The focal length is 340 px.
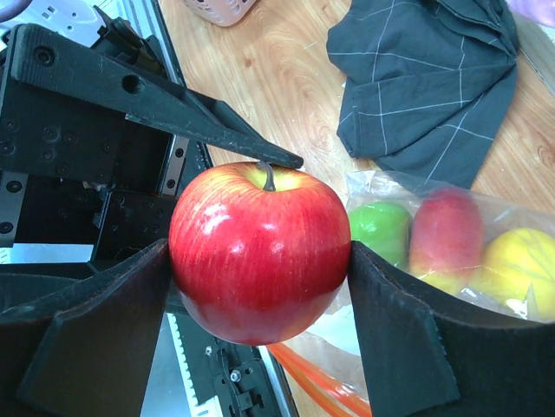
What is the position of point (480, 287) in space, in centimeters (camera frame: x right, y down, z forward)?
(16.3, 6.4, 26.5)

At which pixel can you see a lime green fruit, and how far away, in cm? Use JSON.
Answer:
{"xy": [381, 229], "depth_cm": 32.3}

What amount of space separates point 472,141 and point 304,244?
0.339 metres

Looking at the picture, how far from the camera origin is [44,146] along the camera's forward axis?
5.76 inches

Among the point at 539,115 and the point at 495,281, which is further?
the point at 539,115

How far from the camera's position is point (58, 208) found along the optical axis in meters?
0.175

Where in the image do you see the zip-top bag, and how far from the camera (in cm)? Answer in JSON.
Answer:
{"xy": [390, 189], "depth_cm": 36.9}

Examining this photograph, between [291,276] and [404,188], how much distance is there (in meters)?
0.296

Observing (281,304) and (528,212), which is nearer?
(281,304)

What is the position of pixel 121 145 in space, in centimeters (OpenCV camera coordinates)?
(-8.1, -3.2, 17.9)

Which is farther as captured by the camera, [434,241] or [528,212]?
[528,212]

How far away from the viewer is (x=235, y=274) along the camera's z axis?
4.43 inches

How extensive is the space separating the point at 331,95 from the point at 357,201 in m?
0.180

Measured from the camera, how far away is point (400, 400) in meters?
0.086

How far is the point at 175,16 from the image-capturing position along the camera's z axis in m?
0.649

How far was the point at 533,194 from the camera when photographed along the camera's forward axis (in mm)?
343

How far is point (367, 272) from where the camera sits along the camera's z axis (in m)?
0.116

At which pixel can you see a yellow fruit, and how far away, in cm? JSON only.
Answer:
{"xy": [519, 261], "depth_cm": 26.6}

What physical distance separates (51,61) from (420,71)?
1.253ft

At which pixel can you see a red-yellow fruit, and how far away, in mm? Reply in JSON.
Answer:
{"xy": [447, 234], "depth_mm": 292}

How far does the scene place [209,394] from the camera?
1.387 ft
